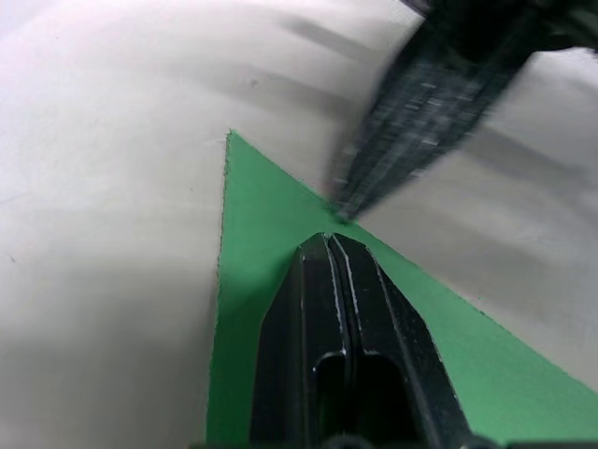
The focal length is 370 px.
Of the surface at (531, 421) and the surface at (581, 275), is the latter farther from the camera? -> yep
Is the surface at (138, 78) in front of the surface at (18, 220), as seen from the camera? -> nope
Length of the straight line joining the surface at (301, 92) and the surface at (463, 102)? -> ~7.1 cm
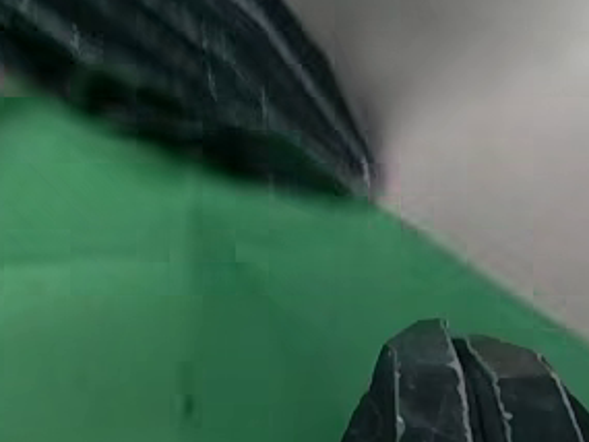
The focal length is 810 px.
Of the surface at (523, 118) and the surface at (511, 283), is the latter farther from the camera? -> nope
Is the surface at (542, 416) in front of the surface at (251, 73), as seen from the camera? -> yep
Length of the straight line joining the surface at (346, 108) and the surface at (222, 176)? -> ~2.2 cm
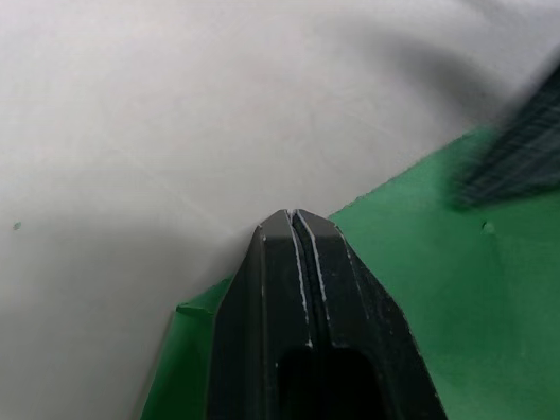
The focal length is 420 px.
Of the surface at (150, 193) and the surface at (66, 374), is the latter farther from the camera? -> nope
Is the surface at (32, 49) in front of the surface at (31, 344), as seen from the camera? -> nope
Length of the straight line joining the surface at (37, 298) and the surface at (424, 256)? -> ~9.2 cm
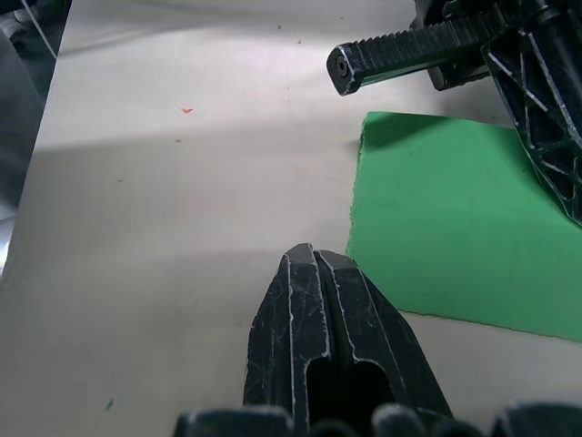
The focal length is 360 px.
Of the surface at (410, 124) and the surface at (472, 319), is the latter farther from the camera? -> nope
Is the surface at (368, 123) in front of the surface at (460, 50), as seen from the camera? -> nope
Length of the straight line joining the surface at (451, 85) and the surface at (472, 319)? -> ~8.3 cm
